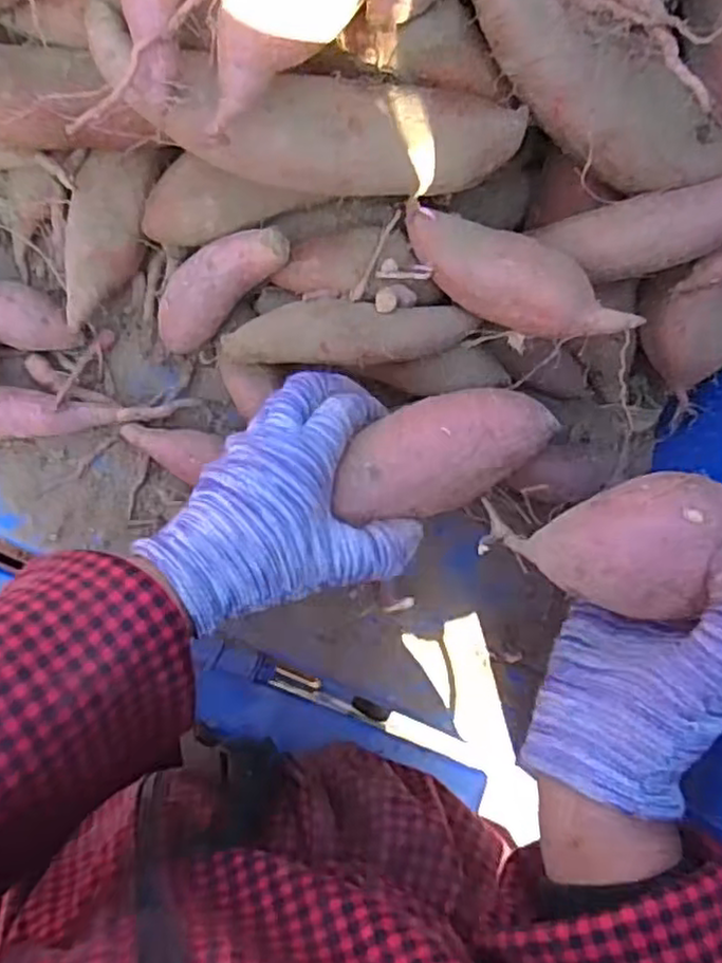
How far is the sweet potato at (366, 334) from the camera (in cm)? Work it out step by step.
Edges: (236, 329), (466, 339)
True size ~ 13.1 cm
Size in pixels = sqrt((466 - 236)**2 + (339 - 329)**2) = 230 px
Focal length ~ 710 px
Depth = focal length * true size / size in pixels = 710 * 13.1 / 230 = 40.4 cm
